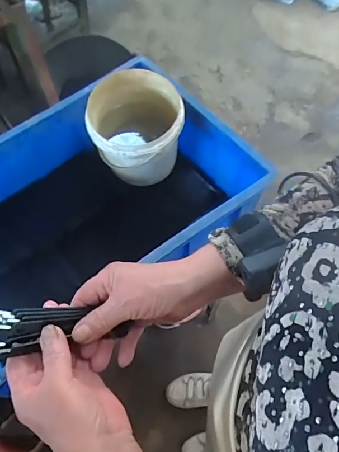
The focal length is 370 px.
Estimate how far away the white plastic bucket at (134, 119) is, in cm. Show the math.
Opposite edges: (137, 68), (137, 186)
Actual size ≈ 20.9 cm
Size in the image = 186 - 68 = 118 px
Distance from the camera = focal length · actual size / size in the image = 370 · 20.9 / 118 = 65.5 cm
